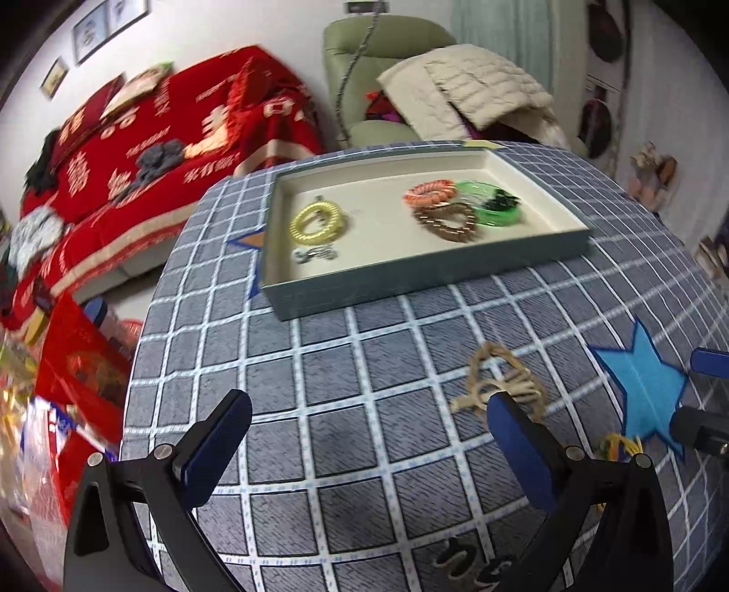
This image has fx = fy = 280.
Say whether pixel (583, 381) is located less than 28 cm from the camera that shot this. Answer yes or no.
Yes
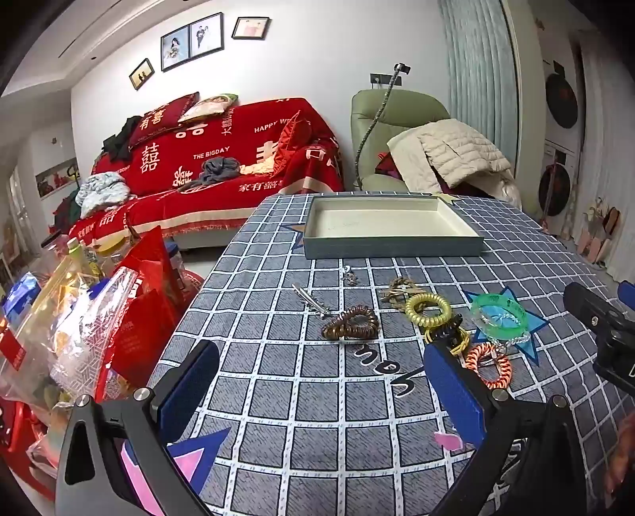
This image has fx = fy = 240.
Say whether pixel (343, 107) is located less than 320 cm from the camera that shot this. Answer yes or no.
Yes
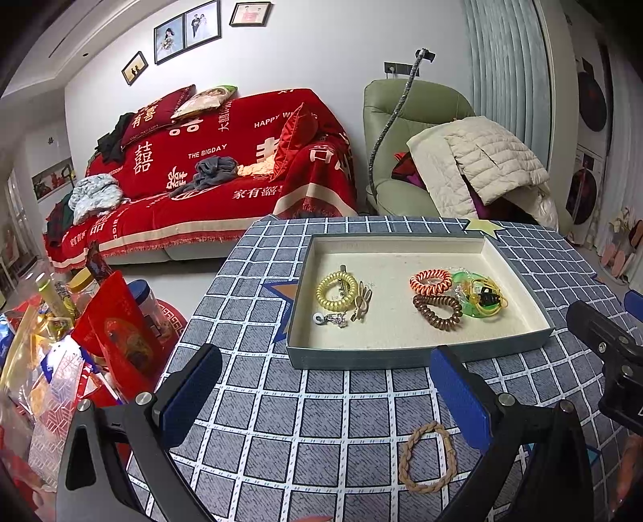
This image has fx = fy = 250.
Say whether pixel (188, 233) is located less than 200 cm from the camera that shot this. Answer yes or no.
Yes
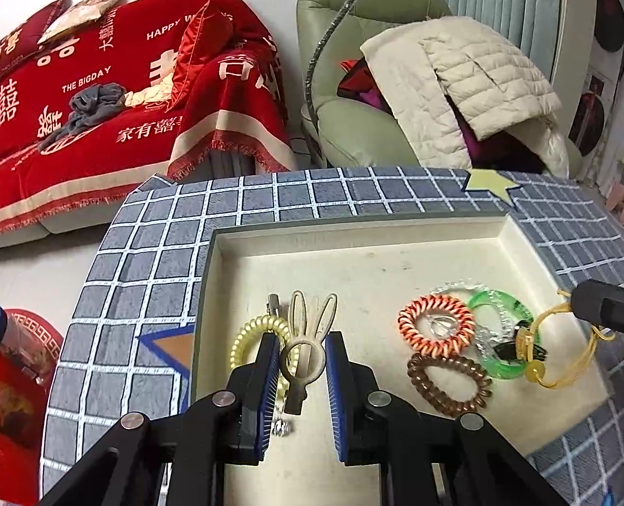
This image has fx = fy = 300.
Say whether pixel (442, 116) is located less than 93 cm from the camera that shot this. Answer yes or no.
Yes
